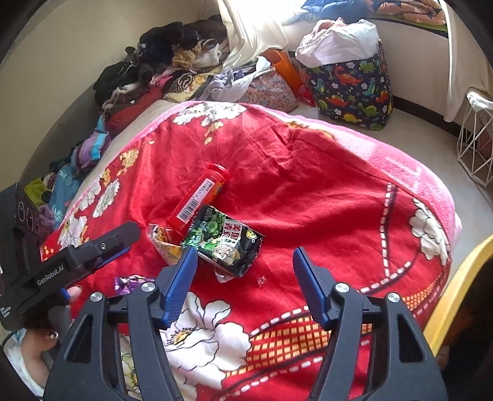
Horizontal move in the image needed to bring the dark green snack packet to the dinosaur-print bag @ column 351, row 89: right.
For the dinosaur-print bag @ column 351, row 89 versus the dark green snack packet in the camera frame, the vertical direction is up.
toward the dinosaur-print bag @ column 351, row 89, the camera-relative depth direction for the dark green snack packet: farther
